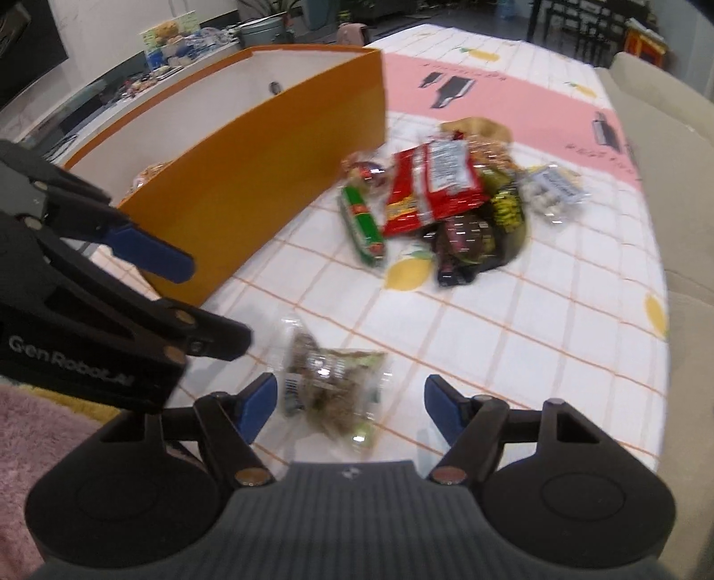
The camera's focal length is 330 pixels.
Q: Find the distance between the spot at pixel (385, 431) and the spot at pixel (550, 292). Answer in cm.
A: 16.4 centimeters.
Q: Is the spot at pixel (385, 431) further away from the camera than the spot at pixel (334, 104)? (Y/N)
A: N.
Q: Depth-wise, how much farther is the spot at pixel (379, 197) than the spot at pixel (550, 292) (cm)?
A: 5.9 centimeters.
Q: Who is nearer to the camera, the spot at pixel (397, 407) or the spot at pixel (318, 199)?
A: The spot at pixel (397, 407).
Q: How far off is the spot at pixel (318, 199) from the spot at pixel (561, 330) (cm)?
A: 24.2 centimeters.
Q: distance from camera to the spot at pixel (561, 330) (cm)?
A: 21.1 centimeters.
Q: How far is it from the spot at pixel (334, 104) over to the spot at pixel (379, 197) (cm)?
A: 9.5 centimeters.
